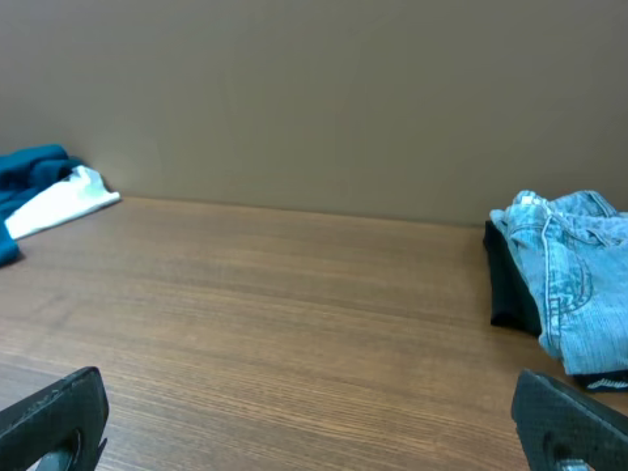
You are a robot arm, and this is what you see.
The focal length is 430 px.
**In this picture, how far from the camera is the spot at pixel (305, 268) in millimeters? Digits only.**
508

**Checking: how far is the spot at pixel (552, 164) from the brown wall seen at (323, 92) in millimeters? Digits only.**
310

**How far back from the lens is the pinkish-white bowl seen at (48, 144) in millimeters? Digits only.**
not in frame

